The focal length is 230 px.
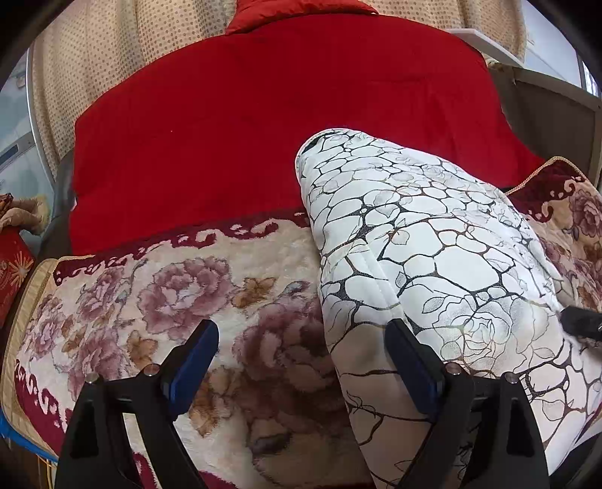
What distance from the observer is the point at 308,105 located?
395 millimetres

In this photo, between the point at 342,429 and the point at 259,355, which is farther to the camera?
the point at 259,355

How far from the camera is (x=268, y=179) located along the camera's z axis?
413 millimetres

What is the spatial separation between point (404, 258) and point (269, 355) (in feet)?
0.440

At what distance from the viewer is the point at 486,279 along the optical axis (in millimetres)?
96

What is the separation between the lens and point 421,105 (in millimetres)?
368

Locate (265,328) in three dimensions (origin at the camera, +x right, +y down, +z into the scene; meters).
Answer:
(-0.033, 0.064, 0.204)

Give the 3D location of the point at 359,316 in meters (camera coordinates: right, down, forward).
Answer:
(0.031, 0.031, 0.117)

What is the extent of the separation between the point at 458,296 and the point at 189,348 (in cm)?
12.7

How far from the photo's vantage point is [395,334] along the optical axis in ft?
0.312

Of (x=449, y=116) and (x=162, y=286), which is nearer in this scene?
(x=162, y=286)

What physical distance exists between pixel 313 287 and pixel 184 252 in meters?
0.209

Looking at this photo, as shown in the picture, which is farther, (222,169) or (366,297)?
(222,169)

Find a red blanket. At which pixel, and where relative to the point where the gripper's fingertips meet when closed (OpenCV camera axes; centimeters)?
[263,124], offset (-7.6, -30.3, 27.4)

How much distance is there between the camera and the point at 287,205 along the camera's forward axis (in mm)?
416

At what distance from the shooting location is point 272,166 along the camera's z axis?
16.16 inches

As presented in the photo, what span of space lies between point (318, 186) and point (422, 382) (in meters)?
0.174

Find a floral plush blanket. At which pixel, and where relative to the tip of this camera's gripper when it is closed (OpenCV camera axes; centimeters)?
[180, 285], offset (-14.9, -0.1, 12.7)

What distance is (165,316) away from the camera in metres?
0.219

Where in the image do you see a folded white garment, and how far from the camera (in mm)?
(432, 263), 111 mm
